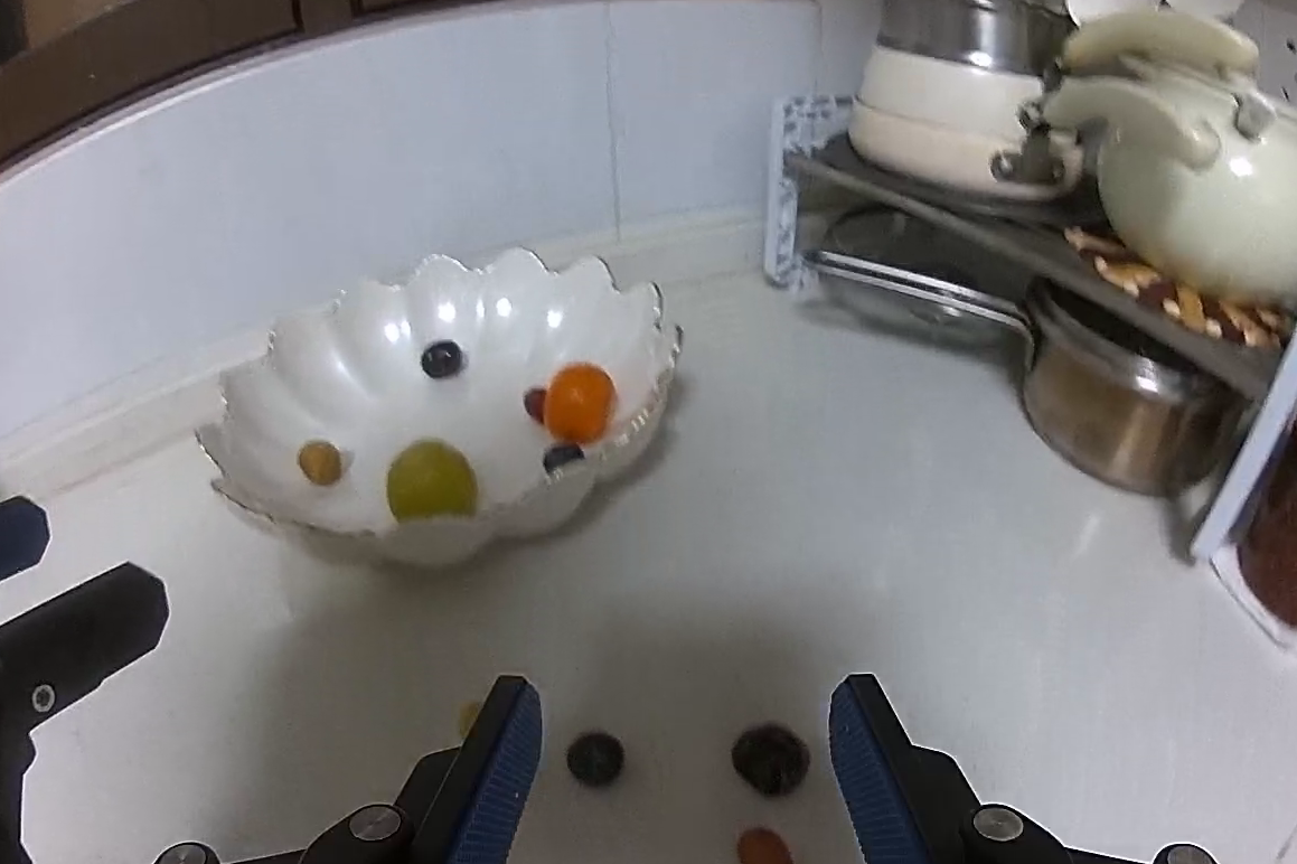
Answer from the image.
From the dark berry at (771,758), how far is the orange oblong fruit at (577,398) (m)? Straight line: 0.221m.
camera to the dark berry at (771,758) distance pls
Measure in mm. Close to 243mm.
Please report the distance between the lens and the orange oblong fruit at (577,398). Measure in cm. Roughly 37.4cm from the viewpoint.
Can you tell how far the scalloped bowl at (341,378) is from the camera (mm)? Around 434mm.
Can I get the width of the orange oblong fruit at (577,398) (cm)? Approximately 3.9cm.
